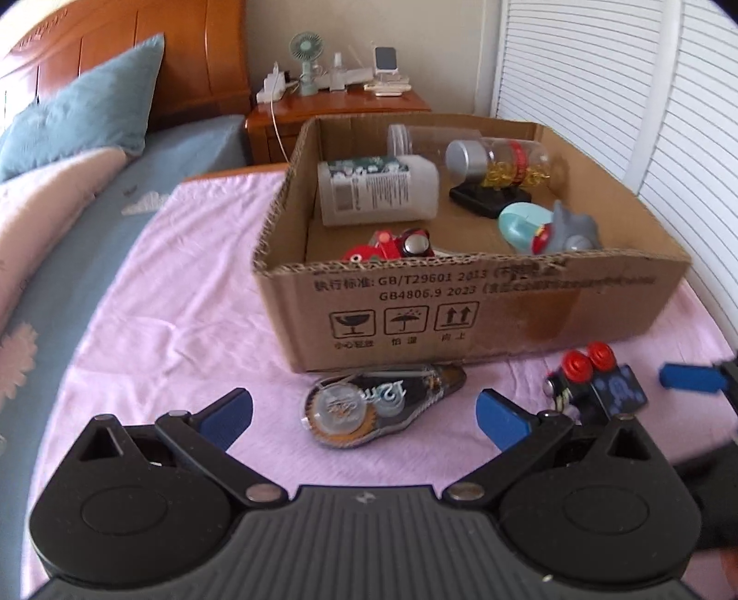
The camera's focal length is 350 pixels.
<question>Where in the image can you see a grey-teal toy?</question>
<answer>[548, 228]</answer>
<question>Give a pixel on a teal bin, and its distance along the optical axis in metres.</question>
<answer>Can't see any teal bin.</answer>
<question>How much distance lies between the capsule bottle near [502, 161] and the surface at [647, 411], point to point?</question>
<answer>0.221 m.</answer>
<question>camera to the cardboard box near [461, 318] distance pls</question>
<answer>0.158 m.</answer>
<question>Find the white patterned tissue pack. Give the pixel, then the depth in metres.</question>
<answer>White patterned tissue pack not visible.</answer>
